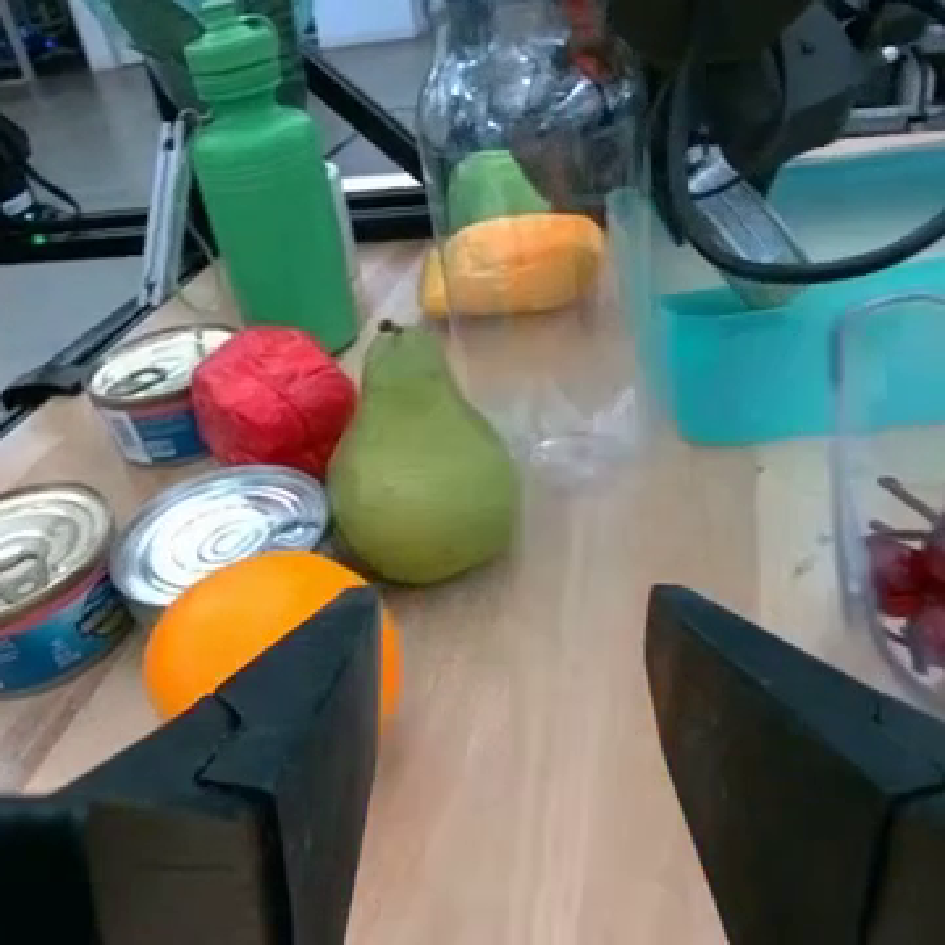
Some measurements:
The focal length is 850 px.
If the pear is going to bump into the red pepper at pixel 274,395 by moving sideways, it has to move which way in the picture, left or right?
Answer:
left
If you push the red pepper at pixel 274,395 sideways from its left side, as seen from the camera, does it move away from the gripper or toward the gripper?
Answer:
toward the gripper
In the image, which direction should the green bottle at pixel 269,182 be nudged to increase its distance from the yellow pepper at pixel 510,263, right or left?
Answer:
left
If a text caption were centered exactly between the green bottle at pixel 269,182 and the pear, on which side of the caption would the green bottle at pixel 269,182 be: left or right?
Answer:
left
